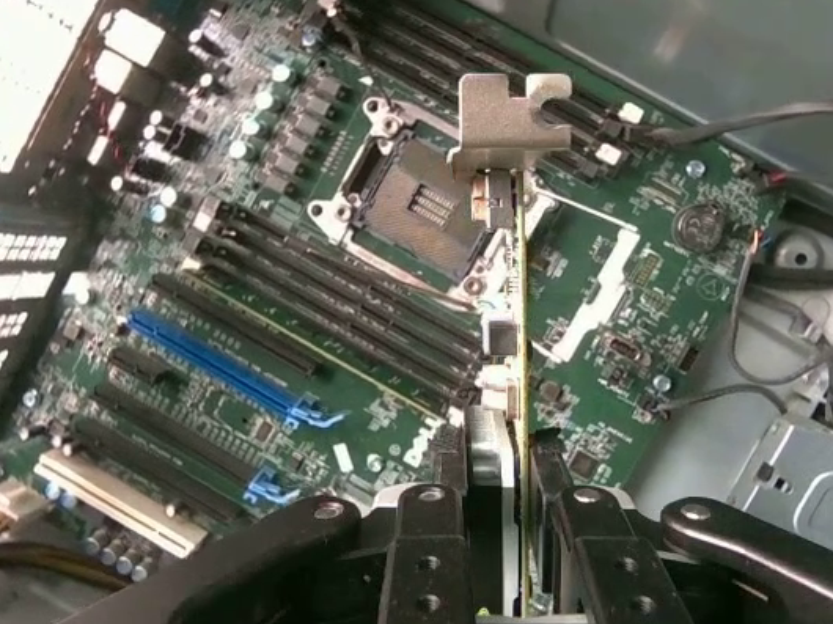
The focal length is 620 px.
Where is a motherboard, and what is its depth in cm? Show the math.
Pixel: (264, 345)
Edges: (95, 181), (638, 459)
Size in pixels = sqrt((638 - 95)^2 + (459 - 181)^2) = 610 px
Physical size: about 29.3 cm
Depth = focal length * physical size / size in pixels = 620 * 29.3 / 610 = 29.8 cm
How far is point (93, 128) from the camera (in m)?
0.29
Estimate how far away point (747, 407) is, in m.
0.30
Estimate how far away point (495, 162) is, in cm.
13.5
